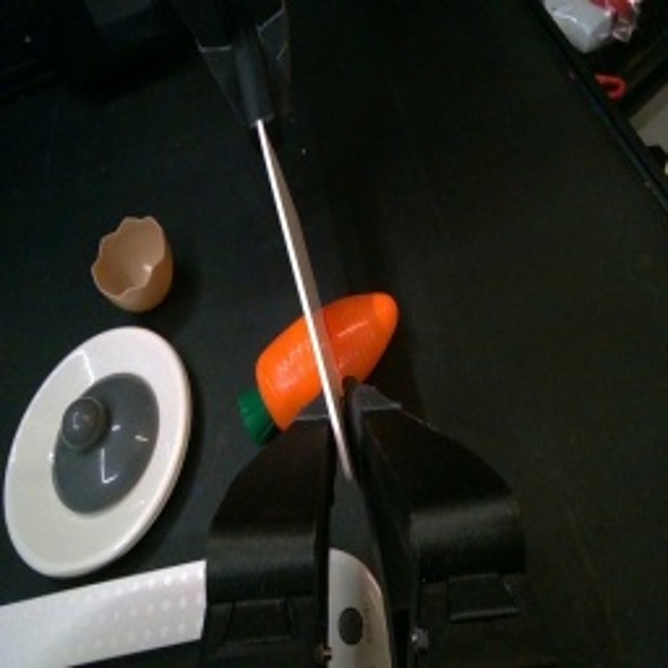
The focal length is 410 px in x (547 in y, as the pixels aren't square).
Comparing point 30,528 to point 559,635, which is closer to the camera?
point 559,635

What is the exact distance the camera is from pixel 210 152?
12.03 inches

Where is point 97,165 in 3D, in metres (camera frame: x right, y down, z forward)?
(-0.190, -0.102, 0.324)

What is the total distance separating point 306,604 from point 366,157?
0.241 meters

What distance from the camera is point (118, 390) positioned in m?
0.220

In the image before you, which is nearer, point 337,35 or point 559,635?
point 559,635

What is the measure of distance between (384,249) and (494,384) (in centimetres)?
8.6

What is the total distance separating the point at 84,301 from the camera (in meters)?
0.270

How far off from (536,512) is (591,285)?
0.319 feet

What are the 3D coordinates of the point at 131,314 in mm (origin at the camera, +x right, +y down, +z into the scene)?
(-129, -10, 258)

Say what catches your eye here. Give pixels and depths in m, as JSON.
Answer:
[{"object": "brown eggshell cup", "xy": [136, 257], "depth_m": 0.259}, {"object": "white round lid", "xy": [105, 444], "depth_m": 0.203}, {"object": "carrot", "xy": [290, 374], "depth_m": 0.181}]

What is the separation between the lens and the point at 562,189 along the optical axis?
238 mm

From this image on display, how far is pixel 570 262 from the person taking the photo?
21.9 cm

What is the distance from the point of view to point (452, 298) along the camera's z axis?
222 mm

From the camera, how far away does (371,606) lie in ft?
0.485

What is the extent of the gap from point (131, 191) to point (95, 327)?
0.293 feet

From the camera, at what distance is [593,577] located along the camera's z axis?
0.162 metres
